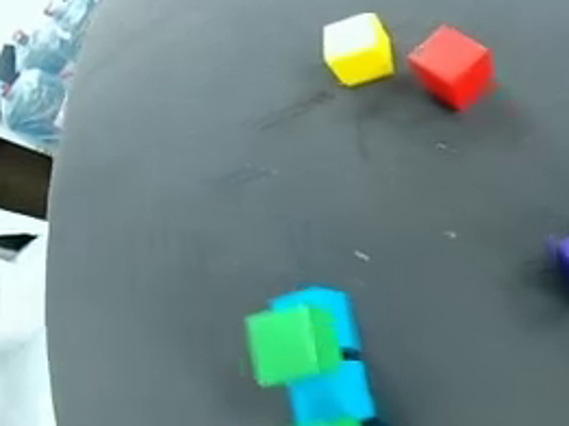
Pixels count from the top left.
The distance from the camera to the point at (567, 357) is 174 mm.
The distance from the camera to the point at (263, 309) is 268 mm.
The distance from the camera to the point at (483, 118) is 233 mm.
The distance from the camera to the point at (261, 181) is 296 mm.
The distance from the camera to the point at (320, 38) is 312 mm.
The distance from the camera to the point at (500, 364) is 190 mm.
